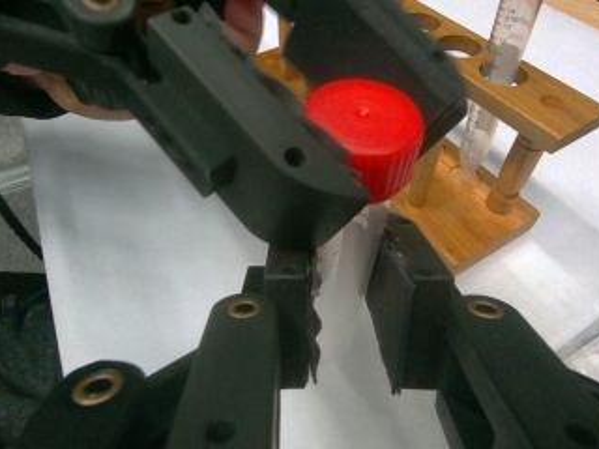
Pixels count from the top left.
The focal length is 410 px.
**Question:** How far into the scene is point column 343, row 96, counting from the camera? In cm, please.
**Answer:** 9.4cm

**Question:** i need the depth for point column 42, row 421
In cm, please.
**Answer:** 5.1cm

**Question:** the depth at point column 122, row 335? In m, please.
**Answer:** 0.207m

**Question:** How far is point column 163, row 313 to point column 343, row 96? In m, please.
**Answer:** 0.165m

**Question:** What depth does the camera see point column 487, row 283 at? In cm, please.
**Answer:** 22.3cm

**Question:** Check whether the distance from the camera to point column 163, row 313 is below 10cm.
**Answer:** nope

